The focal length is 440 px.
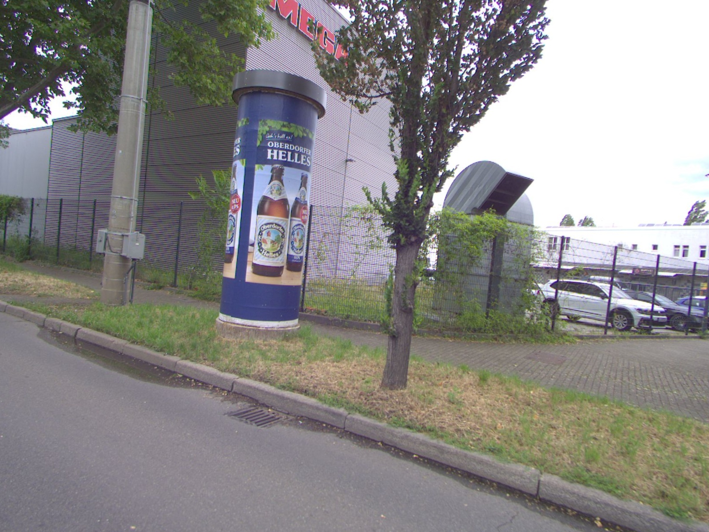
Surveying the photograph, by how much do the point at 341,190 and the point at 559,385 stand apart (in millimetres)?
16608

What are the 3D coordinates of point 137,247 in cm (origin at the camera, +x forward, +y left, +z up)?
(888, 441, 36)

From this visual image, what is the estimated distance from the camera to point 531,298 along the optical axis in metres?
11.1

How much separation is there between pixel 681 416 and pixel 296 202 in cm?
591

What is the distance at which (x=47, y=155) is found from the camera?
993 inches

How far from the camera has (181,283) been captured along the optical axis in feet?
46.2

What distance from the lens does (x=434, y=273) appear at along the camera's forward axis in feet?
33.1

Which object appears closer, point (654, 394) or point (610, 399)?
point (610, 399)

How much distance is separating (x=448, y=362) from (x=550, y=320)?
4.71 metres

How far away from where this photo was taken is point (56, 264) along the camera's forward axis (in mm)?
17304

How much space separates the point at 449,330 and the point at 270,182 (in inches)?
215

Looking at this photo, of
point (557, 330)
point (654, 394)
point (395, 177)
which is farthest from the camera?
point (557, 330)

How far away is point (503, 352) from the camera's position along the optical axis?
30.0ft

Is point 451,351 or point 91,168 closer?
point 451,351

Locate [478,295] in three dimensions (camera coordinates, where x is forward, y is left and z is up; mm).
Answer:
(10250, -2906, -673)

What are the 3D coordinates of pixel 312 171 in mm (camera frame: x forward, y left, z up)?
(7697, 738, 1581)

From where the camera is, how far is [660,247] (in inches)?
2340

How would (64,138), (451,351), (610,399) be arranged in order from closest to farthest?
1. (610,399)
2. (451,351)
3. (64,138)

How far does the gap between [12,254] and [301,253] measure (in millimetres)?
18857

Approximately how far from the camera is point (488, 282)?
34.2 feet

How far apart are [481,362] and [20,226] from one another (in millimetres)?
20539

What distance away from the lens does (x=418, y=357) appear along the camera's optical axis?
22.5ft

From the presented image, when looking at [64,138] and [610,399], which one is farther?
[64,138]
